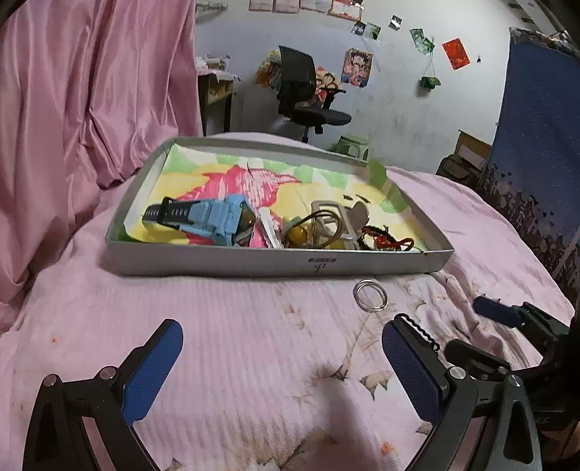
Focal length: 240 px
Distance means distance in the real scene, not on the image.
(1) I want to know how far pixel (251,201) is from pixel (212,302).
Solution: Around 14.7 centimeters.
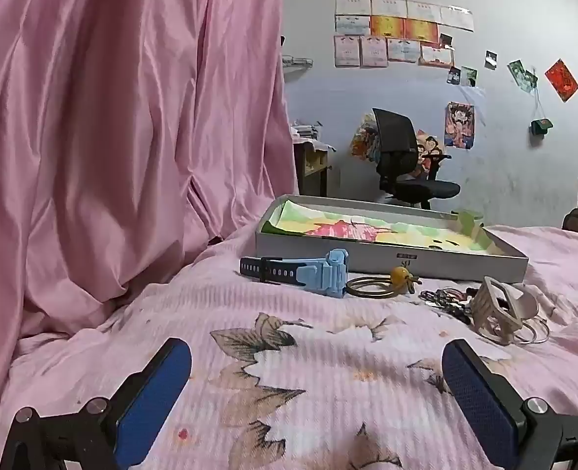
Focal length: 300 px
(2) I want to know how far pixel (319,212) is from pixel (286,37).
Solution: Around 219.3 centimeters.
